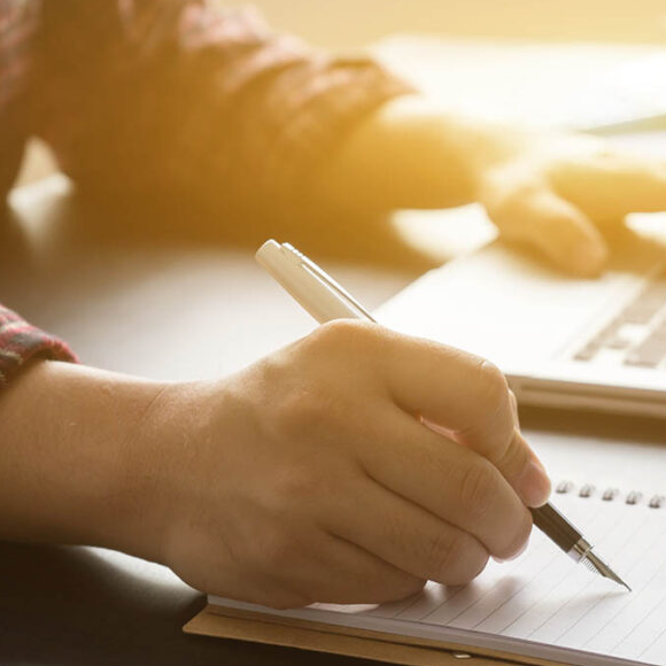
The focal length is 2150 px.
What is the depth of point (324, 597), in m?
0.522
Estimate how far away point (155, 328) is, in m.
0.742
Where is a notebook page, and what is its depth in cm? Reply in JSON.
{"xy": [648, 627], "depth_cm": 51.0}
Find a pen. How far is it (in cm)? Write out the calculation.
Location: (348, 306)
Opposite edges: (266, 242), (630, 588)
Size in the image = √((630 − 266)² + (588 − 242)²) = 502 px
True size ≈ 13.1 cm
Depth = focal length × true size ÷ size in the image = 2150 × 13.1 ÷ 502 = 56.1 cm
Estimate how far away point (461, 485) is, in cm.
51.6
